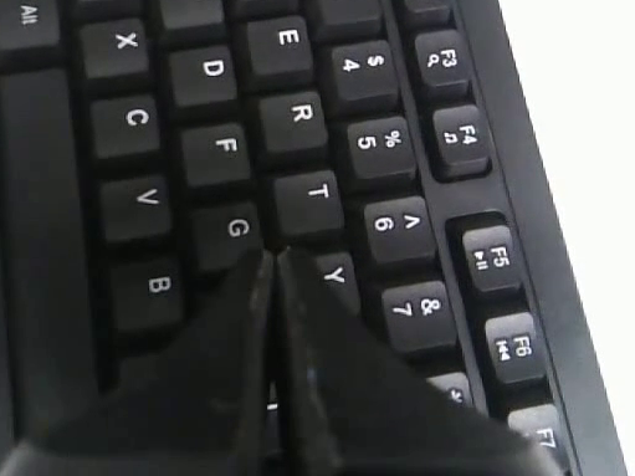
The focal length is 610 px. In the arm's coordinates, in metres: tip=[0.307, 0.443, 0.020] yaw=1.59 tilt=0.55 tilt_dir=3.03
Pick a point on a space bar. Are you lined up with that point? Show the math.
Space bar: at (56, 384)
Where the gripper would land: (268, 320)
Error right in the picture ≈ -0.043 m
Error up in the picture ≈ -0.012 m
Picture right, in the arm's axes = (cos(yaw), sin(yaw)) = (cos(1.59), sin(1.59)) = (-0.019, 1.000)
Picture up, in the arm's axes = (-sin(yaw), cos(yaw)) = (-1.000, -0.019)
Move = error right × picture right + error up × picture up = -0.043 × (-0.019, 1.000) + (-0.012) × (-1.000, -0.019) = (0.013, -0.043) m
Goal = tip + move = (0.307, 0.443) + (0.013, -0.043) = (0.320, 0.400) m
Length of the move = √(0.013² + (-0.043)²) = 0.045 m
Lined up (within 0.02 m)? 0.045 ≥ 0.02, so no
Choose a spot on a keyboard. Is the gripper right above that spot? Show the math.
Keyboard: at (177, 76)
Where the gripper would land: (268, 320)
Error right in the picture ≈ -0.021 m
Error up in the picture ≈ 0.055 m
Picture right, in the arm's axes = (cos(yaw), sin(yaw)) = (cos(1.59), sin(1.59)) = (-0.019, 1.000)
Picture up, in the arm's axes = (-sin(yaw), cos(yaw)) = (-1.000, -0.019)
Move = error right × picture right + error up × picture up = -0.021 × (-0.019, 1.000) + 0.055 × (-1.000, -0.019) = (-0.055, -0.022) m
Goal = tip + move = (0.307, 0.443) + (-0.055, -0.022) = (0.252, 0.421) m
Length of the move = √((-0.055)² + (-0.022)²) = 0.059 m
Lined up (within 0.02 m)? 0.059 ≥ 0.02, so no
